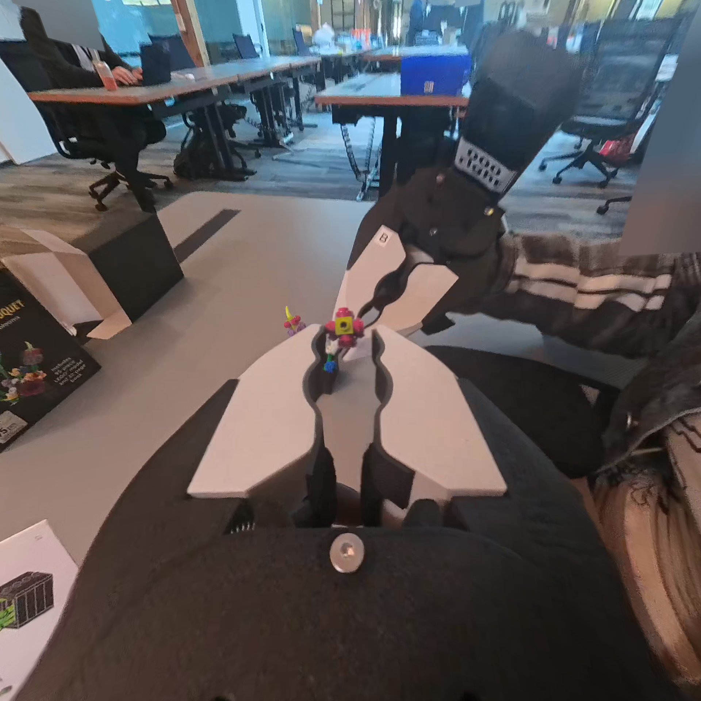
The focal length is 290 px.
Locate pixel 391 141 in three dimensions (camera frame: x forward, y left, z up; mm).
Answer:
(1561, -216, 1110)

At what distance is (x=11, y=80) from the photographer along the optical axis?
131.23 inches

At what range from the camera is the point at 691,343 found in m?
0.229

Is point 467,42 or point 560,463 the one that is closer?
point 560,463

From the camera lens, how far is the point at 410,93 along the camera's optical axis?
1395 mm

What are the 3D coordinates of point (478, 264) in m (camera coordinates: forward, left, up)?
(0.197, -0.085, 0.058)

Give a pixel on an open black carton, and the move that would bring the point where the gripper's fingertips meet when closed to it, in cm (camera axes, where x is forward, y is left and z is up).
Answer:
[125,261], offset (22.8, 28.4, 10.3)

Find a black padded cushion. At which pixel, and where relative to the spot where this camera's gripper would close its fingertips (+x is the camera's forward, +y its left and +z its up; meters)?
[531, 398], offset (0.137, -0.173, -0.055)

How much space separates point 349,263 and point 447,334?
21.8cm

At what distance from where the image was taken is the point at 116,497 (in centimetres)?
24.5

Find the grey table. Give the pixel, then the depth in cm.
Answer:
(152,379), 33.1 cm

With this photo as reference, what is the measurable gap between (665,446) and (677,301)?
0.127 m

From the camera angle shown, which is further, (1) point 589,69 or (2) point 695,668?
(1) point 589,69

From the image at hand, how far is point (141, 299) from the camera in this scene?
406 mm

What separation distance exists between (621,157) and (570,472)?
3991mm

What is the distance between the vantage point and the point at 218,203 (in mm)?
701

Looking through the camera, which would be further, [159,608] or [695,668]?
[695,668]

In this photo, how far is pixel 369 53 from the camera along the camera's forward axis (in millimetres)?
2143

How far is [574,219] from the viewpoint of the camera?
85.16 inches

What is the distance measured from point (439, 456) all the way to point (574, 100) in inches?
6.09
